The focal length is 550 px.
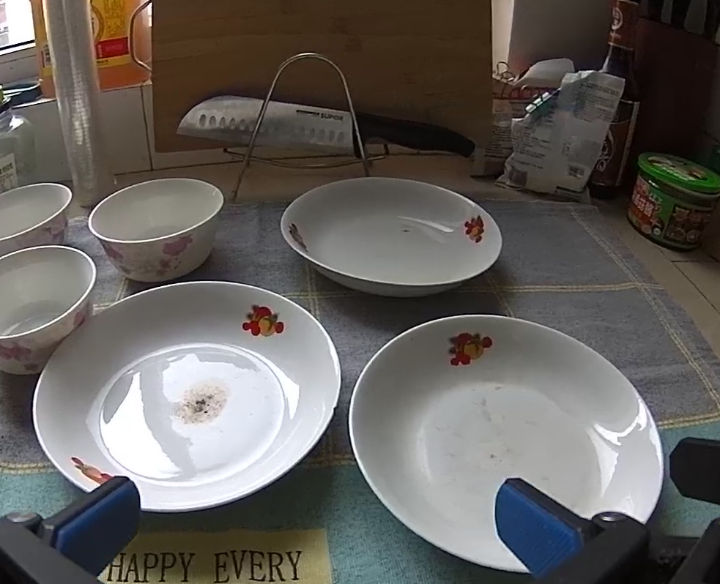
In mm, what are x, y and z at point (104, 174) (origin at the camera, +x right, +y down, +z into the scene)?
(-274, -134, 544)

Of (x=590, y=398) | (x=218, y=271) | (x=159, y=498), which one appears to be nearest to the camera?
(x=159, y=498)

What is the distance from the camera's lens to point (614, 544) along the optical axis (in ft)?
0.264

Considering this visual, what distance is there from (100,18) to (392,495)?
22.50 inches

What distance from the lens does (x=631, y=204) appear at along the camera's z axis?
57.4 cm

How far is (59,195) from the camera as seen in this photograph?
0.458m

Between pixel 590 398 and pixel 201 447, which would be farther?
pixel 590 398

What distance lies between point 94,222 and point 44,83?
0.289m

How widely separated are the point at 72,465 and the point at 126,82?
0.475 meters

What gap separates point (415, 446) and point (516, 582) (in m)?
0.097

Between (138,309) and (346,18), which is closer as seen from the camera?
(138,309)

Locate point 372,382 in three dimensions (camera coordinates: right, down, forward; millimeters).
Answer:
(7, 51, 309)

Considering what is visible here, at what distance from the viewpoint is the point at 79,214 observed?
53.0 centimetres

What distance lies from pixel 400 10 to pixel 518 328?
364mm

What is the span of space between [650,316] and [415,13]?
376 mm

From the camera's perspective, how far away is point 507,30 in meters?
0.617

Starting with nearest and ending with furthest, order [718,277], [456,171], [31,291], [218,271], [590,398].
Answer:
[590,398], [31,291], [218,271], [718,277], [456,171]

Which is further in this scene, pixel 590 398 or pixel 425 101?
pixel 425 101

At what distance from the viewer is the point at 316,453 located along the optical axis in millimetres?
301

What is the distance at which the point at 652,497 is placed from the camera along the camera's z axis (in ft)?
0.801

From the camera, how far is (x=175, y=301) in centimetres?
36.5

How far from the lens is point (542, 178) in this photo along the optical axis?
594 millimetres

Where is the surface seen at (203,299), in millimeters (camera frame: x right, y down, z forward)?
(-108, 4, 369)
